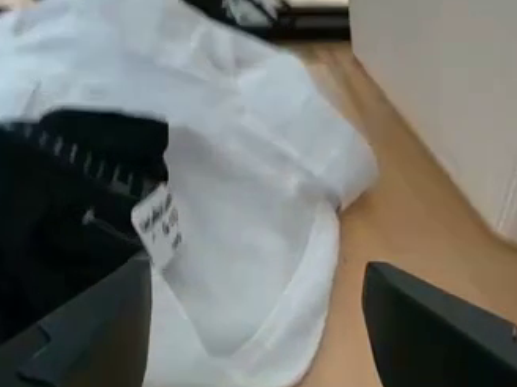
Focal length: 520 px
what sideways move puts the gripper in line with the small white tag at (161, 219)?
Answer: Compared with the fingertips, the small white tag at (161, 219) sits off to the side by 42 mm left.
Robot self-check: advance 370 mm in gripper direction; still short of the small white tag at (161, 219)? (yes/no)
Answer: no
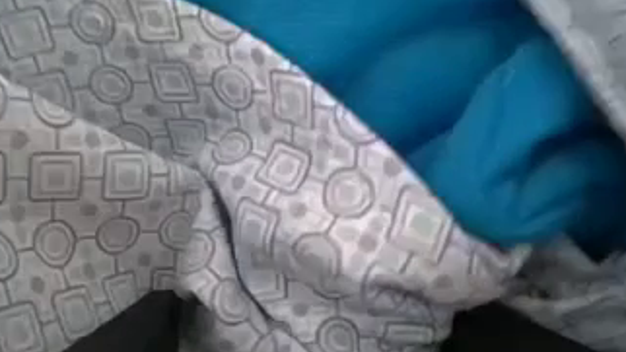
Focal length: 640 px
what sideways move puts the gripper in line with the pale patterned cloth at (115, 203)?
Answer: Compared with the fingertips, the pale patterned cloth at (115, 203) sits off to the side by 33 mm left.
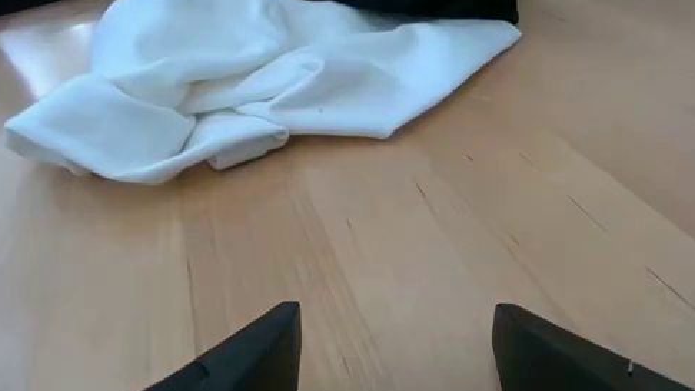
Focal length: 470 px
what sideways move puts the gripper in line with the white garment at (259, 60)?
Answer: Compared with the fingertips, the white garment at (259, 60) sits off to the side by 58 mm left.
